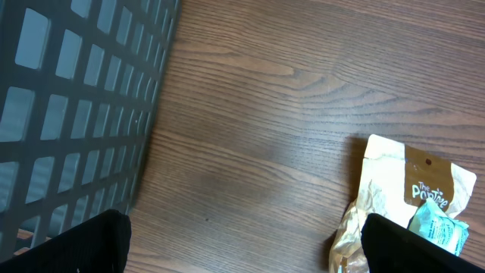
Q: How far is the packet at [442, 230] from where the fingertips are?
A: 0.248 m
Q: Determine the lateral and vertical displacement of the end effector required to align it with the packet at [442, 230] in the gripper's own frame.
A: right by 0.194 m / down by 0.113 m
